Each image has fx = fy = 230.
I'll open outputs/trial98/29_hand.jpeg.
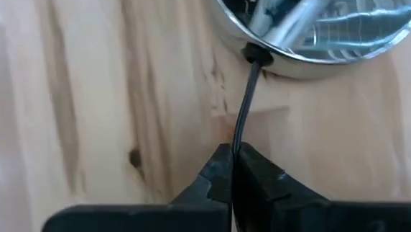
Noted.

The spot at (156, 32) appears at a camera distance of 10.8 cm.
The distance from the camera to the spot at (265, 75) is 10.8 cm.
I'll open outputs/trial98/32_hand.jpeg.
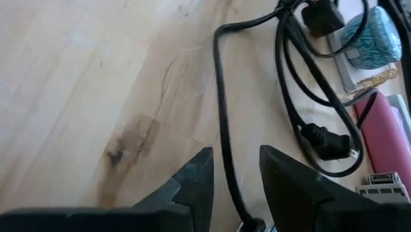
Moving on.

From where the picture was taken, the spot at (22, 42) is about 7.9 cm away.
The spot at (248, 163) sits 13.2 cm from the camera.
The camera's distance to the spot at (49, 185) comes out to 7.4 cm.
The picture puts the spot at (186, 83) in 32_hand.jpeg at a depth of 11.9 cm.
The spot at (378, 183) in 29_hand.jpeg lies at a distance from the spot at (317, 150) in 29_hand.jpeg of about 3.2 cm.
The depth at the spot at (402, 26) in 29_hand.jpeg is 9.3 cm.
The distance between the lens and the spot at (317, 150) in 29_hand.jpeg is 10.5 cm.
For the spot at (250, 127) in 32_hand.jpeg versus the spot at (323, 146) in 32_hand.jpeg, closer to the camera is the spot at (250, 127) in 32_hand.jpeg.
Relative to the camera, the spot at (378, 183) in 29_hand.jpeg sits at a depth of 10.4 cm.
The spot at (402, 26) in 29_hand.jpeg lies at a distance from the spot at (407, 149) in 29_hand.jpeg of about 5.5 cm.
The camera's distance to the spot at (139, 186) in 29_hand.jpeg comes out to 10.3 cm.
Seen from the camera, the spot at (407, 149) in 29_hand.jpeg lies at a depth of 10.5 cm.
